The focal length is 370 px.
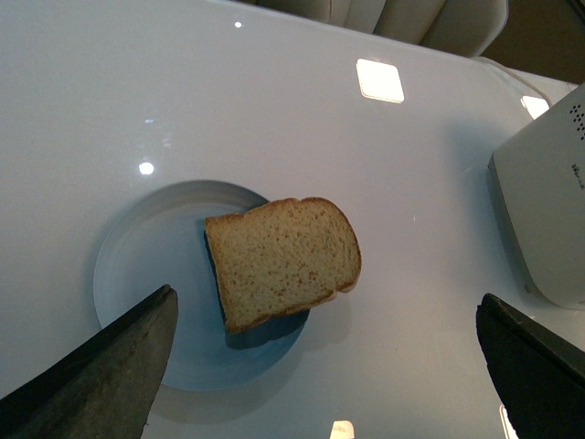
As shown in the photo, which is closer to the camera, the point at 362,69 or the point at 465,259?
the point at 465,259

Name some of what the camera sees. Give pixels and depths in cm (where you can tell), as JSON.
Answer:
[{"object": "toaster", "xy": [548, 210]}, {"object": "plate", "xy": [147, 261], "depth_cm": 33.8}, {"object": "bread", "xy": [281, 261], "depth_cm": 34.6}, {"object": "glossy white worktop", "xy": [275, 101], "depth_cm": 48.8}]

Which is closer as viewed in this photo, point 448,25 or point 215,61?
point 215,61

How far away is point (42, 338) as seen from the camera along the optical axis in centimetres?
29.0

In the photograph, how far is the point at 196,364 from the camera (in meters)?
0.308

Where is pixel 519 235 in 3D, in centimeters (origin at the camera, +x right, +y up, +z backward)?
(29.1, -1.4, -46.3)

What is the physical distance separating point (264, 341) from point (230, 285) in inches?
2.36

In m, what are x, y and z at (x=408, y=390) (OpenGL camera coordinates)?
(0.116, -0.166, -0.362)

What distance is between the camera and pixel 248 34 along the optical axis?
1.748ft

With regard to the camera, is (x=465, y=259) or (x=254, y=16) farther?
(x=254, y=16)

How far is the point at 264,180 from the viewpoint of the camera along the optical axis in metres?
0.421

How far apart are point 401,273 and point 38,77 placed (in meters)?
0.462

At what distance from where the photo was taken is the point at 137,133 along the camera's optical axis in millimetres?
402

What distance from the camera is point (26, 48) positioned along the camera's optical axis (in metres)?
0.409

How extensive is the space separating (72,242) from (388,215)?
13.50 inches

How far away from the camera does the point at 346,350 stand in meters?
0.359

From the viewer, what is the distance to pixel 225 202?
1.269ft

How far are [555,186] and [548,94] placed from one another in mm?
357
